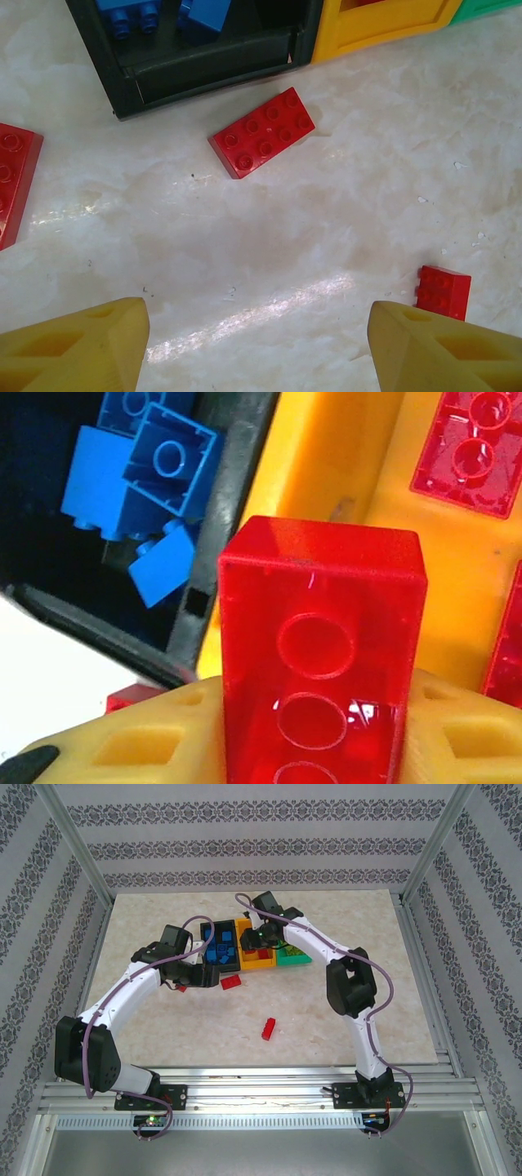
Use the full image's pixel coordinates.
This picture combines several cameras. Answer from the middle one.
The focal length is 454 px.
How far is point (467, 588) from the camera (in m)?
0.164
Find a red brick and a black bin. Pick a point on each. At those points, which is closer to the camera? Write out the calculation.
Red brick: pixel (321, 626), depth ~ 6.8 cm
Black bin: pixel (269, 396), depth ~ 10.9 cm
Comparison: 6.8 < 10.9
Answer: red brick
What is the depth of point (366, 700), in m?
0.071
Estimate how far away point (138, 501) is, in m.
0.187
